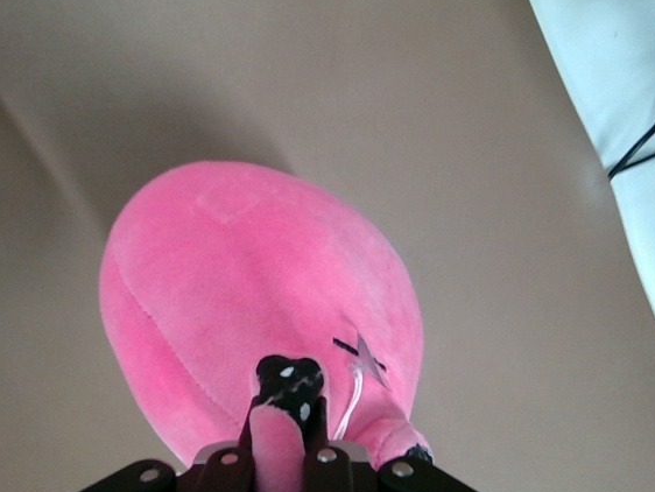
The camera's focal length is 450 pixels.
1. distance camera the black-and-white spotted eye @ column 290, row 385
5.9 in.
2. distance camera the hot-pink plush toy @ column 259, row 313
7.6 in.
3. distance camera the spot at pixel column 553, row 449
19.8 in.
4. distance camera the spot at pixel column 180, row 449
7.4 in.
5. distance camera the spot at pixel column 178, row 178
10.3 in.
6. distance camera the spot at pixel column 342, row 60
15.6 in.
